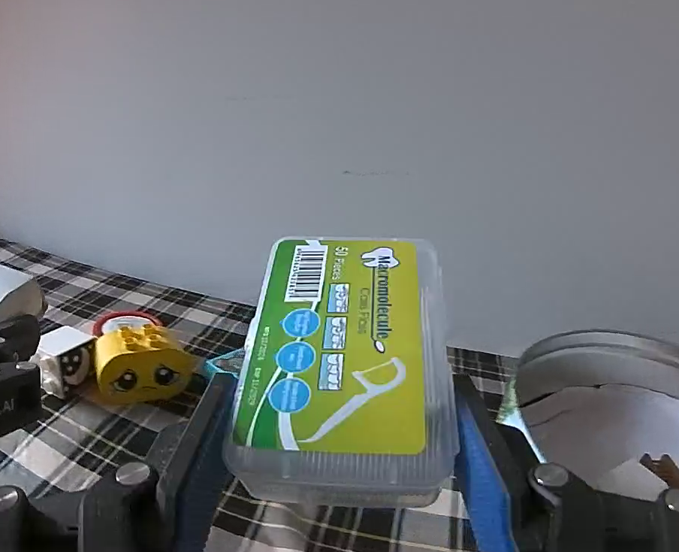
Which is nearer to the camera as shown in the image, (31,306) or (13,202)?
(31,306)

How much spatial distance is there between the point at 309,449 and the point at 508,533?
0.042 m

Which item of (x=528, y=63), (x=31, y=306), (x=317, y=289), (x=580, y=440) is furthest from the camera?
(x=528, y=63)

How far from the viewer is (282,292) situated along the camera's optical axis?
118 millimetres

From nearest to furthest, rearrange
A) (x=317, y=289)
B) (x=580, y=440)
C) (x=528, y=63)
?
(x=317, y=289)
(x=580, y=440)
(x=528, y=63)

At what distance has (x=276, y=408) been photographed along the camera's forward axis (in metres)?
0.095

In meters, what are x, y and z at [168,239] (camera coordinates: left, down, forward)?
(0.170, -0.036, 0.440)

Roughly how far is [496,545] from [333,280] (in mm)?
75

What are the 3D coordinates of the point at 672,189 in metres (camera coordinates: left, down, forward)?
(-0.297, -0.075, 0.330)

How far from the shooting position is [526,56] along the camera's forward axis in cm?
32.4

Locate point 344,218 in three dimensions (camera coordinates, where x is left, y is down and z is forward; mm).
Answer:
(-4, -50, 400)

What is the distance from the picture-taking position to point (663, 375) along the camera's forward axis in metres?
0.310

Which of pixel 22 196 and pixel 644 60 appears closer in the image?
pixel 644 60

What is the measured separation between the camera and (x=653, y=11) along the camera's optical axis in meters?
0.281

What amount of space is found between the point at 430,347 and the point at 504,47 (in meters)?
0.319

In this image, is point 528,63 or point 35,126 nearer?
point 528,63

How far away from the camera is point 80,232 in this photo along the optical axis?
45.9 centimetres

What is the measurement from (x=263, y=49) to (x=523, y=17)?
22.2 centimetres

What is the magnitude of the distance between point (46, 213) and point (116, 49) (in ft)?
0.687

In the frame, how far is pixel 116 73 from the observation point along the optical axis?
1.301 ft

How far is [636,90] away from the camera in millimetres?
311

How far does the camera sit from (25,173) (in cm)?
45.4

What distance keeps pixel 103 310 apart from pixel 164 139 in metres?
0.171
